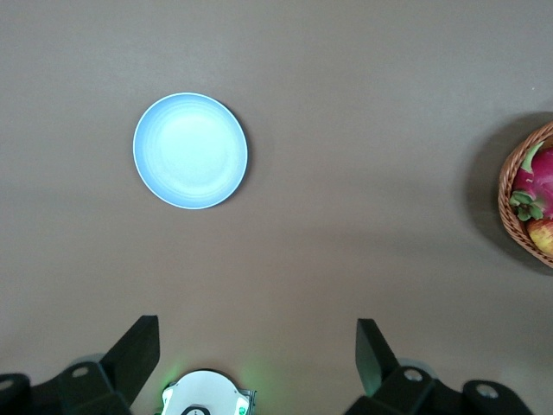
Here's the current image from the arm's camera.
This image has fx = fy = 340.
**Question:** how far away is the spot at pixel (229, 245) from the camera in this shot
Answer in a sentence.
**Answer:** The camera sees the spot at pixel (229, 245) at a depth of 0.644 meters.

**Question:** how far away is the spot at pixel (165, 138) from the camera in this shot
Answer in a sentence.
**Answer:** The camera sees the spot at pixel (165, 138) at a depth of 0.588 meters.

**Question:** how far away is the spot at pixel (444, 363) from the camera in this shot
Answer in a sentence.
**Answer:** The camera sees the spot at pixel (444, 363) at a depth of 0.696 meters.

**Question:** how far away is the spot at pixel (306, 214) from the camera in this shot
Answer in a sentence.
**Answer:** The camera sees the spot at pixel (306, 214) at a depth of 0.624 meters.

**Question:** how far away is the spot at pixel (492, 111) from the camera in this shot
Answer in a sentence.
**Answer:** The camera sees the spot at pixel (492, 111) at a depth of 0.569 meters.

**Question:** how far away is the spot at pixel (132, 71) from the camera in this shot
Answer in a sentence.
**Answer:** The camera sees the spot at pixel (132, 71) at a depth of 0.570 meters.

